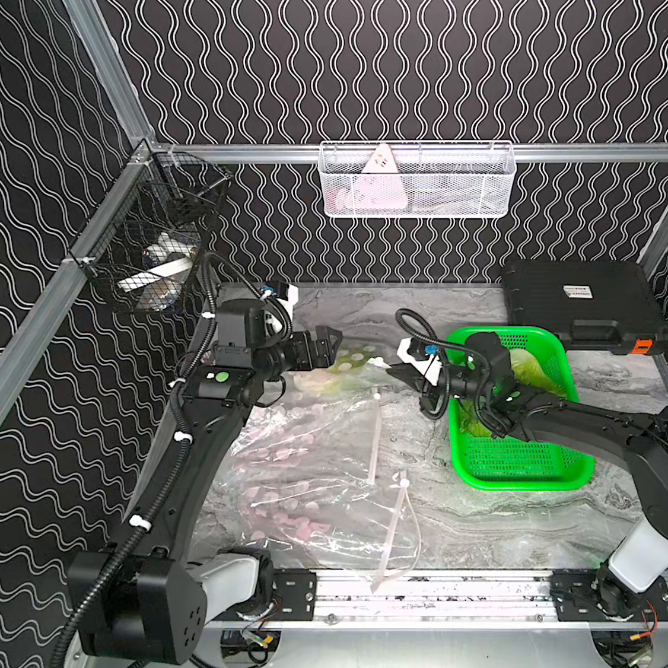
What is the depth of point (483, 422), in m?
0.69
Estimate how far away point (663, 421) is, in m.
0.50
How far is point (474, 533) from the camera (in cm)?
82.8
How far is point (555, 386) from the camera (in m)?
0.91
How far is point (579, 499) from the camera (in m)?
0.87
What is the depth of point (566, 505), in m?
0.86
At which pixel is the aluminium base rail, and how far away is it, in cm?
(525, 593), 76.9 cm
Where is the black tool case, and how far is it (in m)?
(611, 307), 1.090 m
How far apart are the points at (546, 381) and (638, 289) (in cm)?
42.7
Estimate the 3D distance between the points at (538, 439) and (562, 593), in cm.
32.7
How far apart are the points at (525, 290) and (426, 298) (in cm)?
26.0
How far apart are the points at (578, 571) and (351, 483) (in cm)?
43.8
